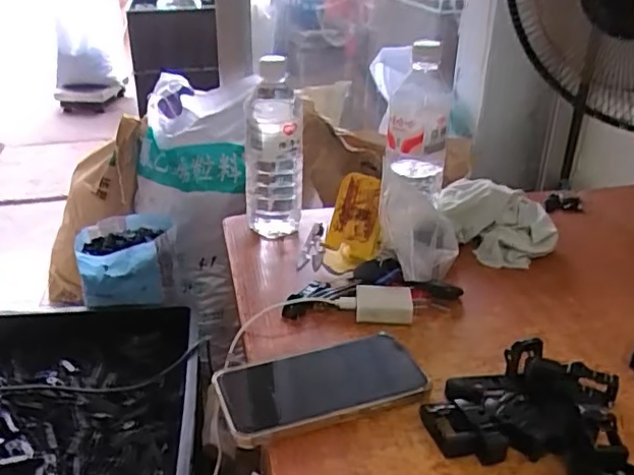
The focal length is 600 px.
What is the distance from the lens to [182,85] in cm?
140.1

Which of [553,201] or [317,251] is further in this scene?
[553,201]

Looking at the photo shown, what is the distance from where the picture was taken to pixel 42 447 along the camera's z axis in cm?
85.4

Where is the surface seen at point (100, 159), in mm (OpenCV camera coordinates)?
(-501, -182, 1356)

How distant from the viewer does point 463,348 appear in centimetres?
56.3

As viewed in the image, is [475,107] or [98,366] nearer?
[98,366]

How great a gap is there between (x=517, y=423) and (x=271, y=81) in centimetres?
42.9

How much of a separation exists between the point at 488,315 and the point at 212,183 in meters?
0.776

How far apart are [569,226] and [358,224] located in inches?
11.16

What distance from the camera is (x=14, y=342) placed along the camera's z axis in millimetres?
1080

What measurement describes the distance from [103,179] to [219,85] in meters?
0.344

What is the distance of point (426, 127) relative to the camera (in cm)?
69.2

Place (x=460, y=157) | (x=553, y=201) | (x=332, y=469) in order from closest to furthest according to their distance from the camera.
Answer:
(x=332, y=469) → (x=553, y=201) → (x=460, y=157)

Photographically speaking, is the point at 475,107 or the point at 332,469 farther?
the point at 475,107

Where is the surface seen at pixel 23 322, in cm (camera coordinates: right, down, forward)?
(-55.1, 16.1, 109.2)

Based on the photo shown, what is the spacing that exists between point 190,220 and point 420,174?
25.07 inches

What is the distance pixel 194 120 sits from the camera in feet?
4.427

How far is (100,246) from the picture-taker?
1141mm

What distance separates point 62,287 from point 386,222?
3.959 ft

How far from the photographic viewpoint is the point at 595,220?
80.3cm

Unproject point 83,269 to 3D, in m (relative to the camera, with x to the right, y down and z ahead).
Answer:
(-0.426, 0.058, 1.070)

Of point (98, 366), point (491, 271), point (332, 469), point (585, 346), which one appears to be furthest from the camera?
point (98, 366)

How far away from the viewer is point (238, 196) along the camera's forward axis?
125.7cm
